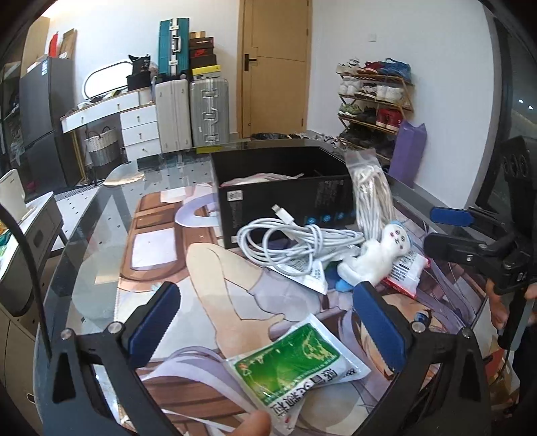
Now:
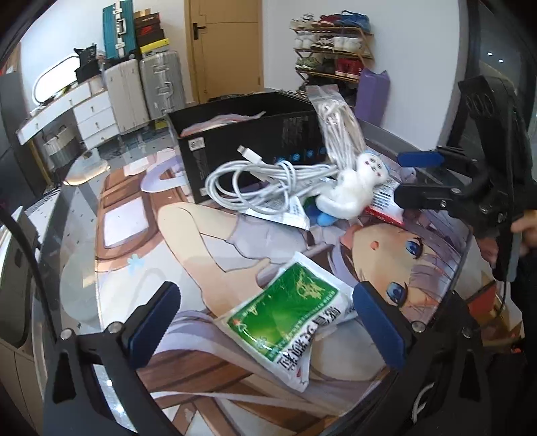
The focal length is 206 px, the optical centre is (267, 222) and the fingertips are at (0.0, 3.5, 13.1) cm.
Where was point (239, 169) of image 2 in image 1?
[271, 228]
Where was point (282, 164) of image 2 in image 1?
[312, 227]
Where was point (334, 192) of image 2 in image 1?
[355, 262]
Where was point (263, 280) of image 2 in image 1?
[274, 333]
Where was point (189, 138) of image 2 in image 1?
[229, 189]
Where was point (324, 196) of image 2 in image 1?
[346, 264]
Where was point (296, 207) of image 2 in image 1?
[318, 271]
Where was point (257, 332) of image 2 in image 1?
[259, 379]
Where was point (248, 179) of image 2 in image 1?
[278, 235]
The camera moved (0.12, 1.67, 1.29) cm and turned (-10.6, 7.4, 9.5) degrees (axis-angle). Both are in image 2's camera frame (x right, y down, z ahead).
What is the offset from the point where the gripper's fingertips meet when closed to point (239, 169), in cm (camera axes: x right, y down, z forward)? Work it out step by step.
Match in image 1: (271, 228)
Lens distortion: small
With the camera's turn undone = (271, 228) rotated by (10.6, -7.4, -9.5) degrees = (242, 191)
Parallax in y = 191 − 169 = 22 px
Pixels from centre = 191 − 222 = -31 px
Depth = (focal length × move down − pixels from centre × move ahead) / parallax = (206 × 1.67 − (-31) × 1.29) / 22 = (344.02 − (-39.99)) / 22 = 384.01 / 22 = 17.5 cm
Right of the camera ≈ -2.4 cm
Down from the camera ≈ -4.7 cm
Offset = (right, down, depth) − fingertips = (-2.4, -4.7, 17.5) − (0.0, 3.5, 13.1) = (-2.4, -8.2, 4.4) cm
Would the fingertips close on that exact spot? no
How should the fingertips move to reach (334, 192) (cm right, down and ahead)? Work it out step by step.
Match in image 1: (355, 262)
Lens distortion: too large to triangulate
Estimated depth ≈ 16.7 cm
Right of the camera ≈ 5.7 cm
Down from the camera ≈ -2.6 cm
Offset = (right, down, depth) − fingertips = (5.7, -2.6, 16.7) − (0.0, 3.5, 13.1) = (5.7, -6.1, 3.6) cm
Would the fingertips close on that exact spot? no
